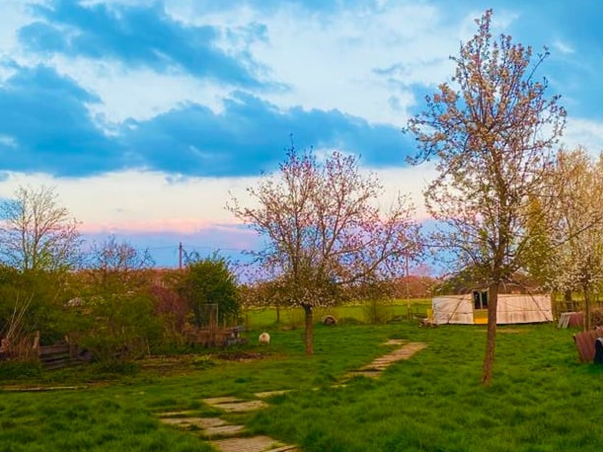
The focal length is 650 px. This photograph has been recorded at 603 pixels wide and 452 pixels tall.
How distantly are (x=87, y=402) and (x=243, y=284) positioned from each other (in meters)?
12.5

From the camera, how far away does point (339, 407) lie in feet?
33.5

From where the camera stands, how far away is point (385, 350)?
893 inches

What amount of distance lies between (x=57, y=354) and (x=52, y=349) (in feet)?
0.97

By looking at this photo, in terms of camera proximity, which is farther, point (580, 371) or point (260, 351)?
point (260, 351)

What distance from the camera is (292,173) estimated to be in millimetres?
21692

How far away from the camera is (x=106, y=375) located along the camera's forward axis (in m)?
17.0

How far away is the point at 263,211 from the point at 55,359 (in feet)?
25.3

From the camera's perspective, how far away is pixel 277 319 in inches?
1517

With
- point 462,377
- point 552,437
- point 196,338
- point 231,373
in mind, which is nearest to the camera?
point 552,437

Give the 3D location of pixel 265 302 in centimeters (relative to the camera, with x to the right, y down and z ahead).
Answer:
(-114, 245, 2084)

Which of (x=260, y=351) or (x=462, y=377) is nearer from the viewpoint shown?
(x=462, y=377)

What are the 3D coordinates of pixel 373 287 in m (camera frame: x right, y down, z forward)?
(2.34, 2.00, 20.96)

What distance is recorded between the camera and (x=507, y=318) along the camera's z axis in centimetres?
3833

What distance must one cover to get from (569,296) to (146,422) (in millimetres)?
35185

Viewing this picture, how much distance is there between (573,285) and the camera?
2246 cm

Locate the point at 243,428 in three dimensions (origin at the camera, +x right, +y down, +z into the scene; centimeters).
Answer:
(-83, 290, 930)

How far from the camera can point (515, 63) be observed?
39.0ft

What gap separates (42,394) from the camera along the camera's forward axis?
13907 mm

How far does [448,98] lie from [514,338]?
17.8 m

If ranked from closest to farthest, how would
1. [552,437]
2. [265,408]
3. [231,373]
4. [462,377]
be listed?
[552,437] < [265,408] < [462,377] < [231,373]

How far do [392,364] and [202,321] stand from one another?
11609 mm

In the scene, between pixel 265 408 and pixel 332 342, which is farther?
pixel 332 342
